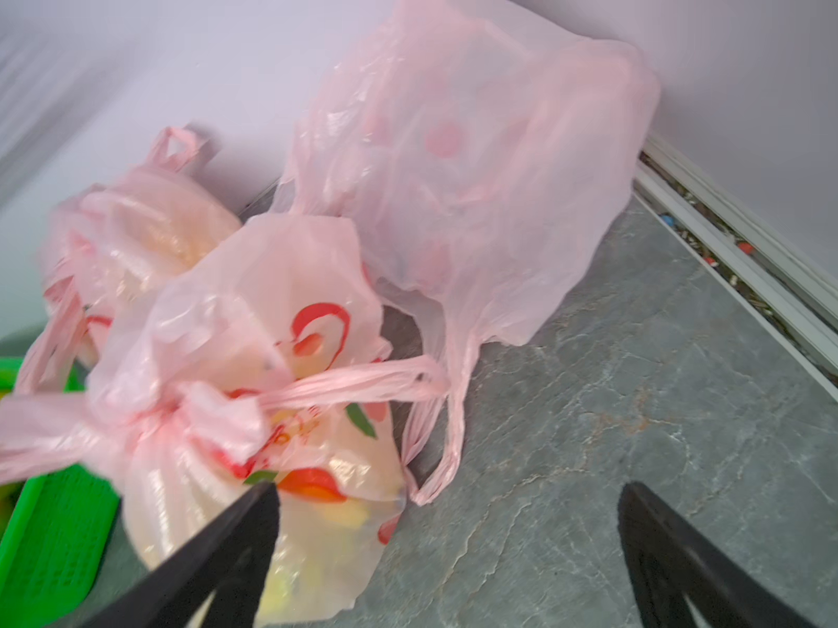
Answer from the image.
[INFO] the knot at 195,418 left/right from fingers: 12.8 centimetres to the left
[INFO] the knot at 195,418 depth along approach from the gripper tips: 7.2 centimetres
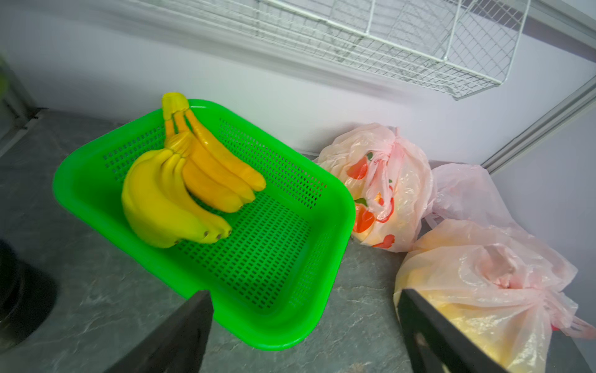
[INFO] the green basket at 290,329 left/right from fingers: 1.1 centimetres to the left
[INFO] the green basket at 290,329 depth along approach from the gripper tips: 7.6 centimetres
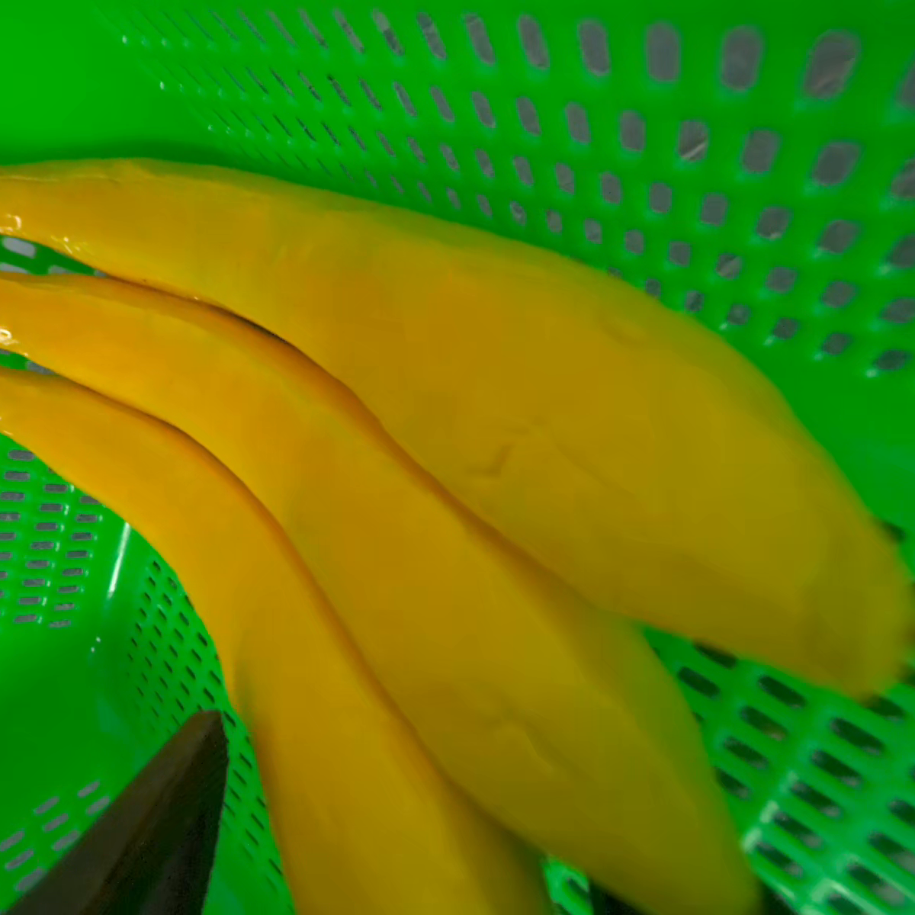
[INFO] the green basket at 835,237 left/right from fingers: 6.8 centimetres to the right
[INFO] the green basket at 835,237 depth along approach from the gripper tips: 2.0 centimetres
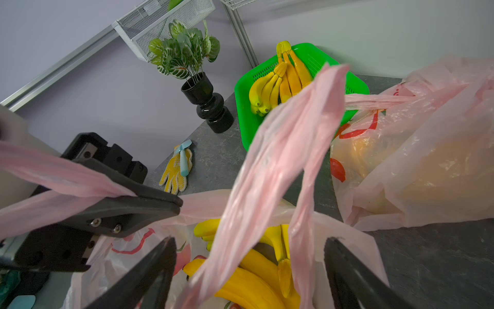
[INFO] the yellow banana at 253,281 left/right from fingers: 0.7 centimetres to the right
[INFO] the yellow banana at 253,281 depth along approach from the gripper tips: 8.1 centimetres
